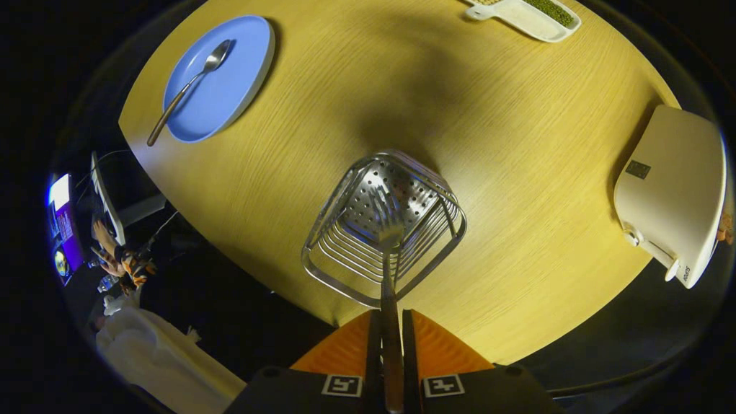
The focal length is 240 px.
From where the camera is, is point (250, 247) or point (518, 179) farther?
point (250, 247)

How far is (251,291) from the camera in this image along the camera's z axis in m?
0.30

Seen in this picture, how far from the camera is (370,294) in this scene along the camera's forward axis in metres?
0.28

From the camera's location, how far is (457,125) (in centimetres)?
19.4

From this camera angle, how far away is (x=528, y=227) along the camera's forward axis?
0.21 meters

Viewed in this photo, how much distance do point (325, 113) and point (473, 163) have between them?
0.500ft

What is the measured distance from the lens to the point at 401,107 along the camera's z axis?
199 millimetres

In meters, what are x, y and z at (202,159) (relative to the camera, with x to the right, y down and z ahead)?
(-0.224, -0.076, 0.256)

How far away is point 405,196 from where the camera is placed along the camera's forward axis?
0.22 m

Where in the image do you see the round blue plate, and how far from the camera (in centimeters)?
(235, 97), 21.5 centimeters

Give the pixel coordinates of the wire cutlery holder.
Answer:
(362, 260)

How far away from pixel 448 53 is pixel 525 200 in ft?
0.61

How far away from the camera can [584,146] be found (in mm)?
163

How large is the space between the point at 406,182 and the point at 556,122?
0.568 ft

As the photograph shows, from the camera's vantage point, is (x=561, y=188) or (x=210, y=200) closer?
(x=561, y=188)

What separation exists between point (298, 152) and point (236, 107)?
0.09m

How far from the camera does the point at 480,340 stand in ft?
0.87

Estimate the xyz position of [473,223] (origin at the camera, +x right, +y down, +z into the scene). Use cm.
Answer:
(10.5, 1.8, 21.7)

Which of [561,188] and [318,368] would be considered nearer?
[318,368]
